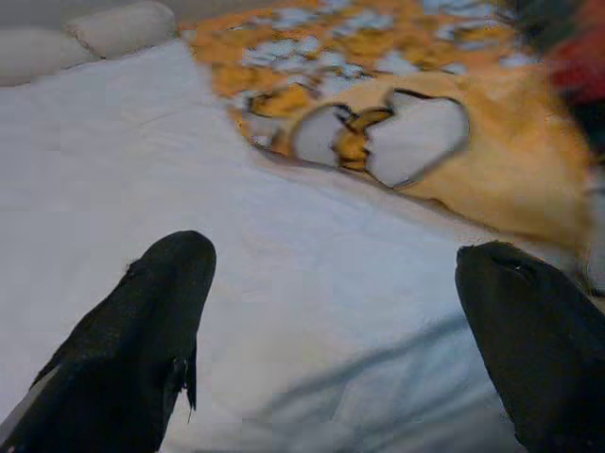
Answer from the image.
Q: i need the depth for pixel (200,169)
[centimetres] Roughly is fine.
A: Approximately 56 cm.
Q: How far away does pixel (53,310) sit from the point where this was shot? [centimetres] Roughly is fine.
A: It's roughly 39 cm from the lens.
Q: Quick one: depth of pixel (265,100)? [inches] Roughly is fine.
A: I'd say 26 in.
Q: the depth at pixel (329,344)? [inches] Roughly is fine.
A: Roughly 13 in from the viewpoint.
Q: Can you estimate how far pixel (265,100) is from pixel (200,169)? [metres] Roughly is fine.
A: I get 0.19 m.
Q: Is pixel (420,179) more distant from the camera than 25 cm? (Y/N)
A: Y
